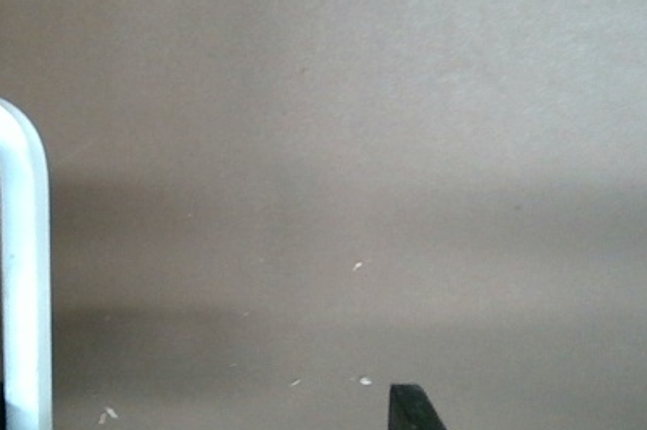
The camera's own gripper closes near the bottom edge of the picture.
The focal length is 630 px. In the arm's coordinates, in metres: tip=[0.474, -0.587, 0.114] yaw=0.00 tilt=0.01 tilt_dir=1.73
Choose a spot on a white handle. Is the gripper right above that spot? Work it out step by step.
White handle: at (15, 141)
Where the gripper would land: (222, 299)
Offset right in the picture ≈ -0.035 m
Offset up in the picture ≈ 0.074 m
Picture right, in the arm's axes = (cos(yaw), sin(yaw)) = (cos(0.00), sin(0.00)) = (1.000, 0.000)
Picture up, in the arm's axes = (-sin(yaw), cos(yaw)) = (0.000, 1.000)
Move = offset right × picture right + offset up × picture up = -0.035 × (1.000, 0.000) + 0.074 × (0.000, 1.000) = (-0.035, 0.074) m
Goal = tip + move = (0.474, -0.587) + (-0.035, 0.074) = (0.439, -0.513) m
Distance to move = √((-0.035)² + 0.074²) = 0.082 m
Lined up (within 0.02 m)? 0.082 ≥ 0.02, so no
